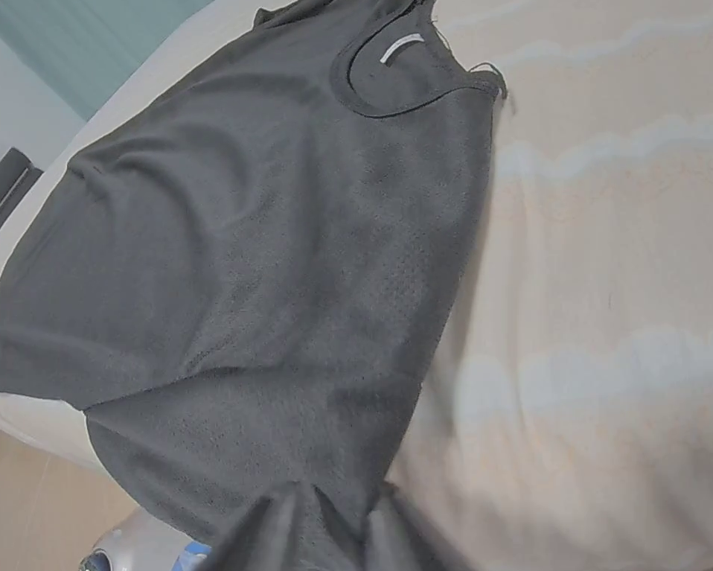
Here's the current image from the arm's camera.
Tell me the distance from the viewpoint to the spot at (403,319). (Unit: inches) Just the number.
4.6
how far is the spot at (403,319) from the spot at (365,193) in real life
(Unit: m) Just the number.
0.064
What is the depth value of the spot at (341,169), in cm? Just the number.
17.5
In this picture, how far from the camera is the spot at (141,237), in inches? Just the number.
9.4
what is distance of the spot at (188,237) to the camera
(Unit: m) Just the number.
0.205
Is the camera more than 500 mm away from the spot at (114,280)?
no
